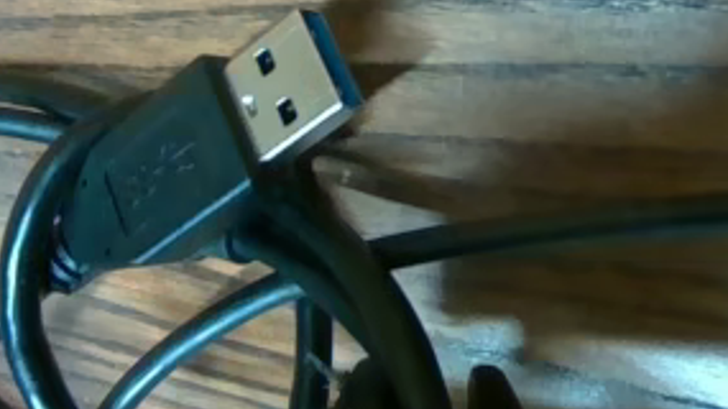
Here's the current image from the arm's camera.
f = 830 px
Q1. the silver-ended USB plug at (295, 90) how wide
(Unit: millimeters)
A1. 12 mm

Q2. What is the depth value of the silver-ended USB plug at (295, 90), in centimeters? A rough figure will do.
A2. 9 cm

